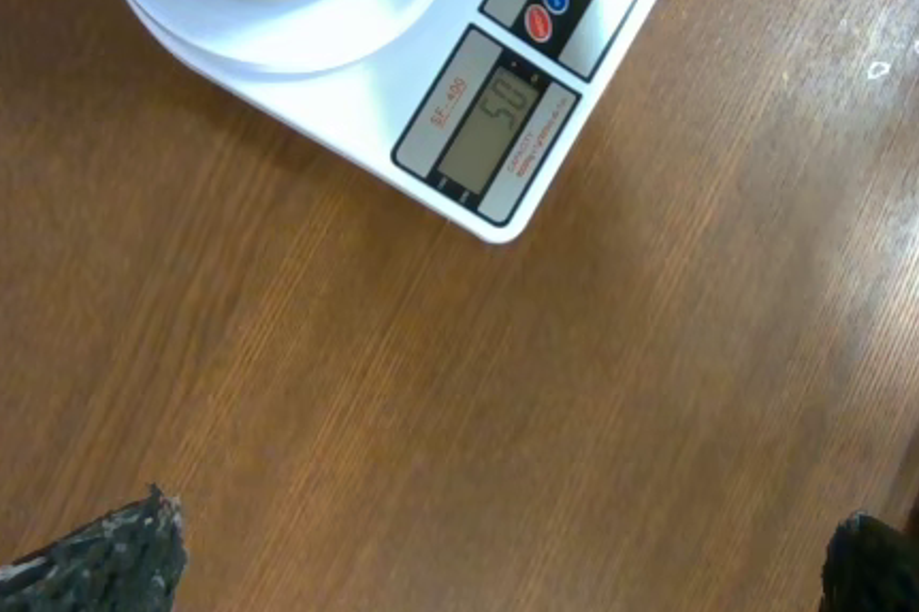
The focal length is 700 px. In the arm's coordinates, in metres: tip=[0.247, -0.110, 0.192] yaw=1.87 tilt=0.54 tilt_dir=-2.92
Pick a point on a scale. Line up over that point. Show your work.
Scale: at (436, 67)
Spot straight below the gripper: (489, 420)
Error right in the image ≈ -0.025 m
Error up in the image ≈ 0.146 m
Image right, in the arm's axes = (cos(yaw), sin(yaw)) = (cos(1.87), sin(1.87)) = (-0.295, 0.956)
Image up, in the arm's axes = (-sin(yaw), cos(yaw)) = (-0.956, -0.295)
Move = error right · image right + error up · image up = -0.025 · (-0.295, 0.956) + 0.146 · (-0.956, -0.295) = (-0.132, -0.067) m
Target = tip + move = (0.247, -0.110) + (-0.132, -0.067) = (0.115, -0.177) m
Distance to move = √((-0.132)² + (-0.067)²) = 0.148 m
Lined up already (within 0.02 m)? 0.148 ≥ 0.02, so no
